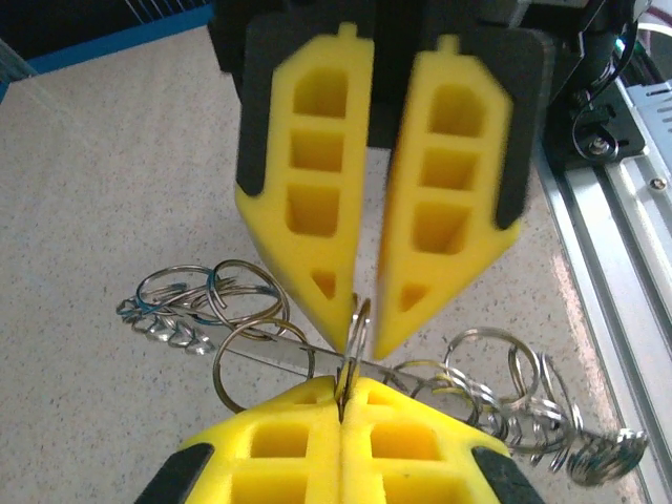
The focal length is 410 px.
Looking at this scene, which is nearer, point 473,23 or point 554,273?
point 473,23

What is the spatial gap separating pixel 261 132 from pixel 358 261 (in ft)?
0.90

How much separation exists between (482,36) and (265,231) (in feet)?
0.19

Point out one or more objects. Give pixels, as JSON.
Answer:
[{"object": "keyring", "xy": [359, 318]}]

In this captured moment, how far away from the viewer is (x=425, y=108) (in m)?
0.08

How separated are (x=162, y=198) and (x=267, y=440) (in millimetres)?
420

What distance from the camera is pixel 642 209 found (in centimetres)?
30.5

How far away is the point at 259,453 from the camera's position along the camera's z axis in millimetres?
72

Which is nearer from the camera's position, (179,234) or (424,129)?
(424,129)

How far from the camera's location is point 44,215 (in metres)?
0.48

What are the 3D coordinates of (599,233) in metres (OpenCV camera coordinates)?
(0.199, -0.013, 0.306)

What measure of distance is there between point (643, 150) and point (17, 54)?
0.88 metres

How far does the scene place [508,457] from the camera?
0.06 m

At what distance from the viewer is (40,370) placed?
38.3 centimetres

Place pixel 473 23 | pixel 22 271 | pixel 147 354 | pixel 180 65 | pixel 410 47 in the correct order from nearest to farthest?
pixel 473 23, pixel 410 47, pixel 147 354, pixel 22 271, pixel 180 65

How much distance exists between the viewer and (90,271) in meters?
0.42

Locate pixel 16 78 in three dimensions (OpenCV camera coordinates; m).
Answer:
(-0.530, -0.287, 0.671)

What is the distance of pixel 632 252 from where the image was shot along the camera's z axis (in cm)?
29.4
